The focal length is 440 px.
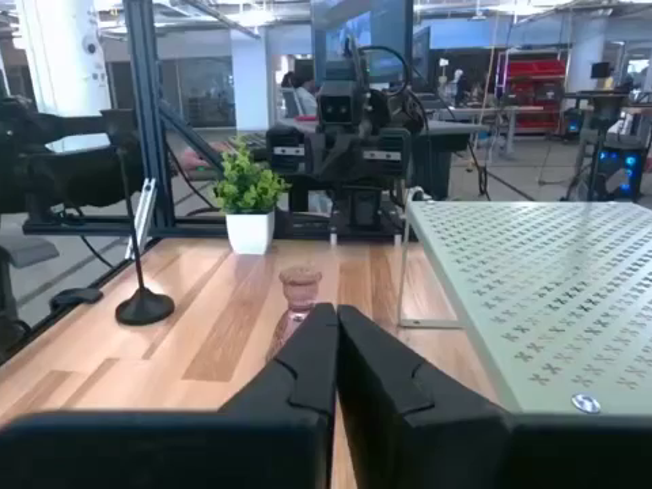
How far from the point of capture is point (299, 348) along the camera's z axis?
0.259 feet

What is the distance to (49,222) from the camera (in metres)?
0.782

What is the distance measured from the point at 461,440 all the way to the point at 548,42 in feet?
16.827

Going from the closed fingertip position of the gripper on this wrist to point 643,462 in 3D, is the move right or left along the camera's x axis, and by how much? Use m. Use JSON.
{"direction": "right", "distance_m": 0.024}

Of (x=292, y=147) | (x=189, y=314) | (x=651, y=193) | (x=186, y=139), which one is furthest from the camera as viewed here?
(x=651, y=193)

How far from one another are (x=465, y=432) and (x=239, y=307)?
19.61 inches

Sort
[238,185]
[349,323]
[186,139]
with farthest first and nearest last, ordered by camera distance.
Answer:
[186,139] → [238,185] → [349,323]

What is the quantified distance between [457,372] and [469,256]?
151 millimetres

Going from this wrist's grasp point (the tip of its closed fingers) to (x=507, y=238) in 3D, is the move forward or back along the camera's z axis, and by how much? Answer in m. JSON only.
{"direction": "forward", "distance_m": 0.236}

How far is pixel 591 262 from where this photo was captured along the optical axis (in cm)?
29.8

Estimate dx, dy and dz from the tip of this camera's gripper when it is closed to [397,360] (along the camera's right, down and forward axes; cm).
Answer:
(0.9, 0.0, -3.4)

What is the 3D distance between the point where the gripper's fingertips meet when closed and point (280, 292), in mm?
459

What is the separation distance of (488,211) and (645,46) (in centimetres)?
500.7

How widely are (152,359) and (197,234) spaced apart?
382 mm

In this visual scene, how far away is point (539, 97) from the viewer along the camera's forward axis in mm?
4433

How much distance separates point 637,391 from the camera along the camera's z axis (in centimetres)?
17.2

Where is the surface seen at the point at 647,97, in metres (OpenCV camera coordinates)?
(2.942, -1.355, 4.288)

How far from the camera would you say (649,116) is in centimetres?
424.7

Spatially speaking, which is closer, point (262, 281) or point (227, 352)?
point (227, 352)

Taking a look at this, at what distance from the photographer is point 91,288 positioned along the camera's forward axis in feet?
1.846

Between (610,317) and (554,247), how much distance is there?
10.2cm

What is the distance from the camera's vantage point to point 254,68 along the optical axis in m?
3.581

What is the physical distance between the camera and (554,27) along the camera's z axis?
4.266 meters

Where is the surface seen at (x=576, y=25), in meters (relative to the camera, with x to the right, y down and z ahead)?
(2.307, -2.029, 4.269)

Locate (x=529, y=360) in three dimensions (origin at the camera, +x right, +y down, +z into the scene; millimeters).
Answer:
(85, 49, 191)

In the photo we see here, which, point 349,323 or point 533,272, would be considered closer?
point 349,323

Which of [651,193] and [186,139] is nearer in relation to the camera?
[186,139]
